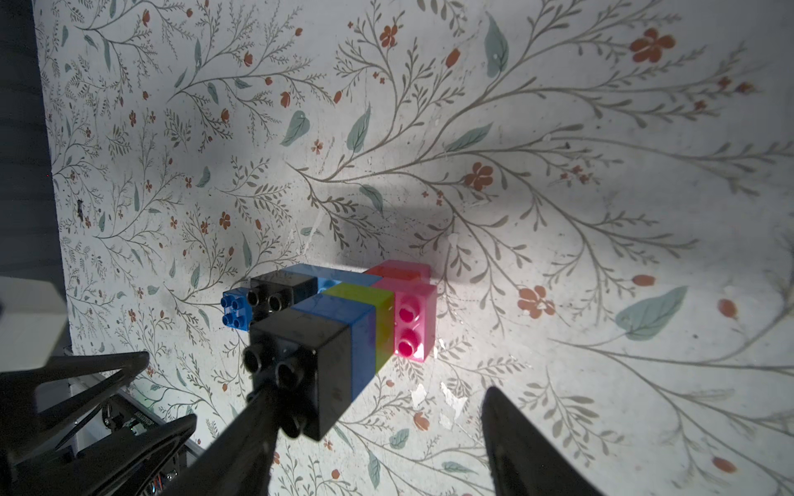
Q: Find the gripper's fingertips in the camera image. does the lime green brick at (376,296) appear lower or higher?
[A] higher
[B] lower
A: A
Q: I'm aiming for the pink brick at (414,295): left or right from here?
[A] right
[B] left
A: A
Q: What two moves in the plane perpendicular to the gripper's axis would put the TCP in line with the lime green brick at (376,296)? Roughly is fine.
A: left: 1 centimeter, then up: 1 centimeter
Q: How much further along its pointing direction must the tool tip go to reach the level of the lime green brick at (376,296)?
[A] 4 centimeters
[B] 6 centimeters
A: A
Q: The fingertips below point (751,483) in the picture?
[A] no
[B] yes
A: A
